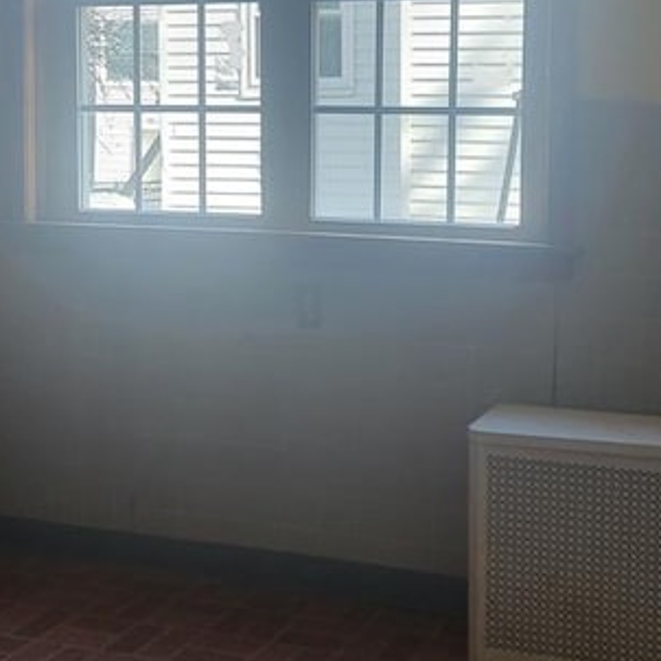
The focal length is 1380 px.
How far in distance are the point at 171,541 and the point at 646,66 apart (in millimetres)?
2153

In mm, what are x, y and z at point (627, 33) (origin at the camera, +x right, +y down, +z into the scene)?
(830, -829, 3805)

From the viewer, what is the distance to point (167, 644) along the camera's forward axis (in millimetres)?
3958

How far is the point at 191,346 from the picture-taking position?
176 inches

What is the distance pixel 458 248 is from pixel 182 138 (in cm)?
105

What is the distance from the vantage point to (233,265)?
4363 millimetres

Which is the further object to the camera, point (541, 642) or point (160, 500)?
point (160, 500)

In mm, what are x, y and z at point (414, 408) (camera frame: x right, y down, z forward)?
(256, 234, 4193)

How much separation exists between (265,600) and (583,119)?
174 centimetres

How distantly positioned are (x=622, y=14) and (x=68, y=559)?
8.28 ft

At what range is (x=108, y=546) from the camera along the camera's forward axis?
4687 millimetres

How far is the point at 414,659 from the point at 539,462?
0.69 meters

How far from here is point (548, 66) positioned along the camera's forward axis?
3927mm

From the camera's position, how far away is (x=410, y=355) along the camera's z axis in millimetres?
4177

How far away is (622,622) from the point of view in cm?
358

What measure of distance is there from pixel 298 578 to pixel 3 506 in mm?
1132

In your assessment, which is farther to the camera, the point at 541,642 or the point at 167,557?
the point at 167,557

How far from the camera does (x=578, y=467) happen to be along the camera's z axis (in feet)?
11.7

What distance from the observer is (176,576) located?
4505 mm

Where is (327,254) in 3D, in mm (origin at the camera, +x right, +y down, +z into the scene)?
(-10, -231, 4210)
